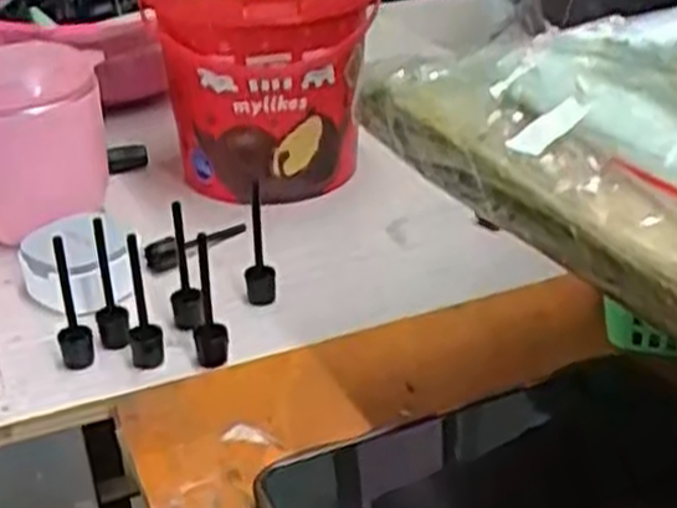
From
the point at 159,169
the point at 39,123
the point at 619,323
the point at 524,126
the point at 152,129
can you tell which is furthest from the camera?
the point at 152,129

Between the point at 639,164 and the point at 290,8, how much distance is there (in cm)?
28.1

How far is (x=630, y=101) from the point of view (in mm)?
286

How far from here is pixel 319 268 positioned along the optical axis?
1.718 ft

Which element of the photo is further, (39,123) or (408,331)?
(39,123)

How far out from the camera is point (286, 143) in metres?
0.549

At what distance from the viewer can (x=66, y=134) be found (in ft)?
1.768

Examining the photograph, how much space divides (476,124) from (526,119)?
15 mm

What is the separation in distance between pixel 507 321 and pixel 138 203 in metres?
0.290

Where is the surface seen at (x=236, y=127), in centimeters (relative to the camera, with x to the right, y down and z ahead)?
(-5.7, -7.0, 54.5)

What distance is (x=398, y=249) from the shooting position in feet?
1.754

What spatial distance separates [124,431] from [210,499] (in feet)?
0.191

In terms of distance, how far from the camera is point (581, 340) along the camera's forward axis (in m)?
0.430

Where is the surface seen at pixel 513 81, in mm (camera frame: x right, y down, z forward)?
(56, -55, 316)

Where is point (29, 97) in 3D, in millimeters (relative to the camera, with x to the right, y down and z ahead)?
(-154, -78, 486)

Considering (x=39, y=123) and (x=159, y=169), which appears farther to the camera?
(x=159, y=169)

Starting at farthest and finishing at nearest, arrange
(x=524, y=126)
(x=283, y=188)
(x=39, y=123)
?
(x=283, y=188) > (x=39, y=123) > (x=524, y=126)

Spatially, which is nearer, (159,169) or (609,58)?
(609,58)

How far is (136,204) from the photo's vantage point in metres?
0.640

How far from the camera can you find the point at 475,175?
0.995 ft

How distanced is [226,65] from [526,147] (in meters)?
0.263

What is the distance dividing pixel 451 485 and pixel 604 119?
270mm

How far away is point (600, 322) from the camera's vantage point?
1.439 feet
